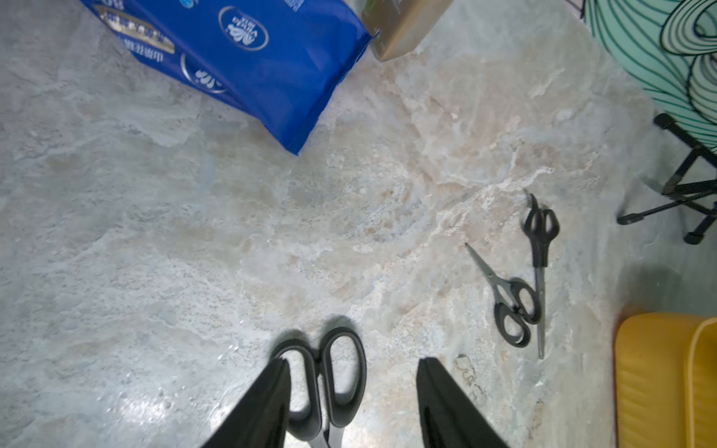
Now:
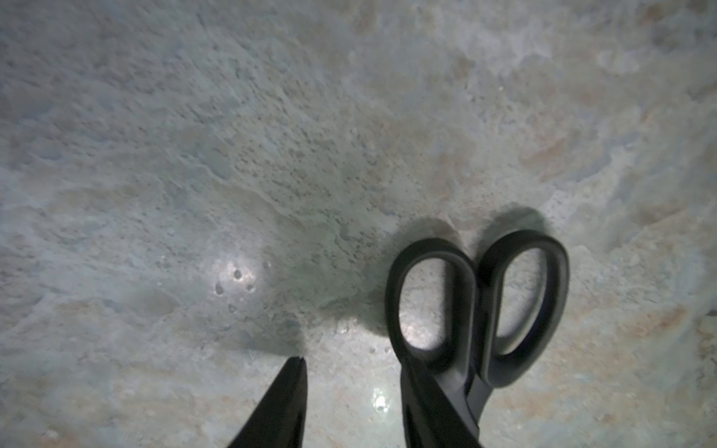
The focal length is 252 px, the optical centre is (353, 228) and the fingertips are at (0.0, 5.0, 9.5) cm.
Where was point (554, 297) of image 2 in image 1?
[361, 363]
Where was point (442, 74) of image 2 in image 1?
[284, 263]
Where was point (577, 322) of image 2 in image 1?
[387, 375]
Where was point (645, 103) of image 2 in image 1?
[381, 262]
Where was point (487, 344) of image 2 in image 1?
[329, 400]
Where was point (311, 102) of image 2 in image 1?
[221, 282]
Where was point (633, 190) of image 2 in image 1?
[390, 299]
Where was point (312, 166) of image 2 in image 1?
[221, 312]
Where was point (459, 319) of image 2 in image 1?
[311, 387]
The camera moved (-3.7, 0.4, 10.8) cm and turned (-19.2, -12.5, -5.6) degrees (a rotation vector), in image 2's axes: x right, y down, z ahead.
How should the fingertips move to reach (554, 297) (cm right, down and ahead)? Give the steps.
Match in image 1: (361, 363)
Lens distortion: small
Corrected for the turn = (361, 363) rotated by (19.2, 12.5, 5.6) degrees = (405, 272)
Shift in x = 405 − 554 = -149 px
Pixels from centre = 405 − 353 = 52 px
Depth = (focal length × move right − pixels from centre × move ahead) / shift = (252 × (-3.7) − 52 × 10.8) / (-149) = (-932.4 − 561.6) / (-149) = -1494 / (-149) = 10.0 cm
Right of the camera = (x − centre x) × depth / focal length = (554 − 353) × 10.0 / 252 = 8.0 cm
Down from the camera = (y − centre y) × depth / focal length = (297 − 228) × 10.0 / 252 = 2.7 cm
From the fingertips = (right, down, depth) − fingertips = (8.0, 2.7, 10.0) − (0.0, 5.0, 9.5) = (8.0, -2.3, 0.5) cm
Is that point where the fingertips would close? no
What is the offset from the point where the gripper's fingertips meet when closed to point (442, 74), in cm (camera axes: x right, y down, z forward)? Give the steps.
Match in image 1: (284, 263)
Lens distortion: small
Corrected for the turn = (284, 263) rotated by (19.2, 12.5, 5.6) degrees = (342, 174)
Shift in x = 342 − 442 = -100 px
Pixels from centre = 342 − 353 = -11 px
Depth = (focal length × move right − pixels from centre × move ahead) / shift = (252 × (-3.7) − (-11) × 10.8) / (-100) = (-932.4 − (-118.8)) / (-100) = -813.6 / (-100) = 8.1 cm
Right of the camera ≈ 2.9 cm
Down from the camera ≈ -4.7 cm
From the fingertips = (right, down, depth) − fingertips = (2.9, -4.7, 8.1) − (0.0, 5.0, 9.5) = (2.9, -9.7, -1.4) cm
Is that point where the fingertips would close? no
